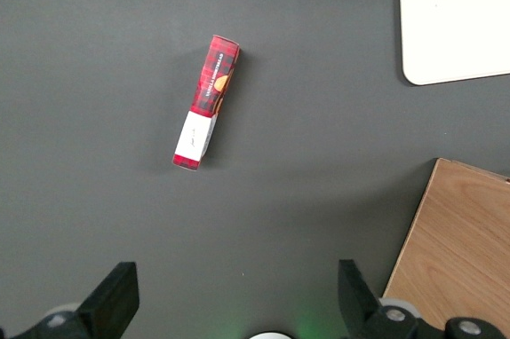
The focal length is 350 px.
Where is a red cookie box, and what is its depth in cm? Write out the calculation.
Position in the image: (207, 103)
Opposite edges: (184, 168), (227, 39)
Size in pixels = √((227 - 184)² + (168 - 39)²) = 136 px
True size ≈ 21.2 cm
Depth = focal length · true size / size in pixels = 350 · 21.2 / 136 = 54.6 cm
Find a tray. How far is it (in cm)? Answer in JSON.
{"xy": [472, 7], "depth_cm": 61.4}
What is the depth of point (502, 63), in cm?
63.9
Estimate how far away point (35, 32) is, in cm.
59.4
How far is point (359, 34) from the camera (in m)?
0.618
